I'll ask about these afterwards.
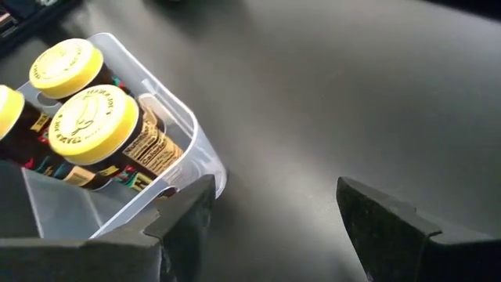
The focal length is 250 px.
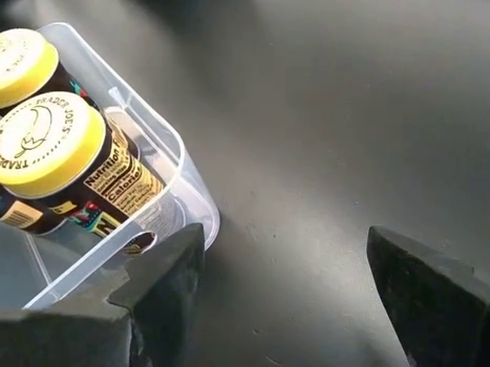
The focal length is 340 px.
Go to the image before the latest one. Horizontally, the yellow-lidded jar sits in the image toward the left.
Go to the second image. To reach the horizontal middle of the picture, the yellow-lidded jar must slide right.
